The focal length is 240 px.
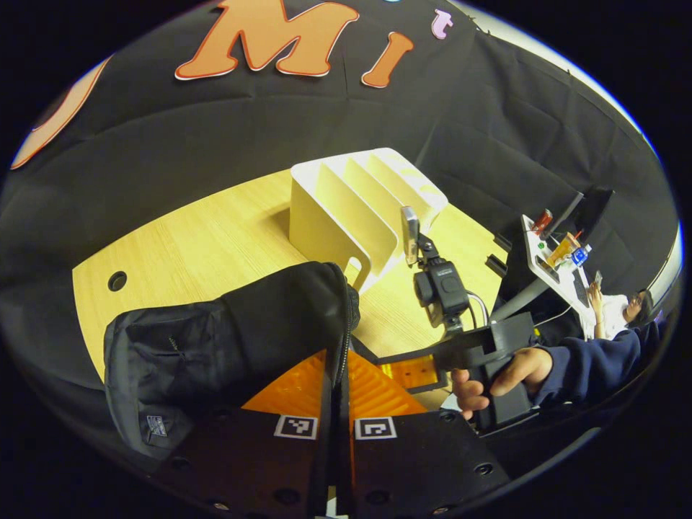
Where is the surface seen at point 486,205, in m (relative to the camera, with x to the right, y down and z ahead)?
(0.767, -0.335, 1.065)

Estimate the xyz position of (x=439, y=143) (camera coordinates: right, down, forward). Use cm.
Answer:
(48.6, -67.5, 98.2)

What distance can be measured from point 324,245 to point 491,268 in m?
0.586

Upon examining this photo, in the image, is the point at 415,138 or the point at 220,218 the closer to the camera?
the point at 220,218

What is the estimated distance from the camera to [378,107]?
0.656m

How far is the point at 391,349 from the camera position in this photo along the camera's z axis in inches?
16.76

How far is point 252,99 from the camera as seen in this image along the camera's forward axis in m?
0.371

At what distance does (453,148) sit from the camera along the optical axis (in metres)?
0.947

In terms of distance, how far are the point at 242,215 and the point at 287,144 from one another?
0.288 meters

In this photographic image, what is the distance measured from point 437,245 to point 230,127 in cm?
67.8

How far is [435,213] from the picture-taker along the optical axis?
1.763 feet

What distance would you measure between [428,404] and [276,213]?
62.8 centimetres

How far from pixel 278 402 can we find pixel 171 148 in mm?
547

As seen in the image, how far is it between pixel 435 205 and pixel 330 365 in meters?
0.519

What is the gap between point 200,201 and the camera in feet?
1.771

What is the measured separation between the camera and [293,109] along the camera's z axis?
18.92 inches

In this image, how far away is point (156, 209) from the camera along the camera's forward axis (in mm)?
432

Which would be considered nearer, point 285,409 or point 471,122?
point 285,409

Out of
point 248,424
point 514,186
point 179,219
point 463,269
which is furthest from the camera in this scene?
point 514,186

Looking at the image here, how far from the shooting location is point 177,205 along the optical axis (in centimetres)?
48.8

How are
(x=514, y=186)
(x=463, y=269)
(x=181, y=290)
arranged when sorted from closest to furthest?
1. (x=181, y=290)
2. (x=463, y=269)
3. (x=514, y=186)

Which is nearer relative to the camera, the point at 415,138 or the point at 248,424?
the point at 248,424

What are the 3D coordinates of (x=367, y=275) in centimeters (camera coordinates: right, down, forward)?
(3.8, 3.1, 39.3)
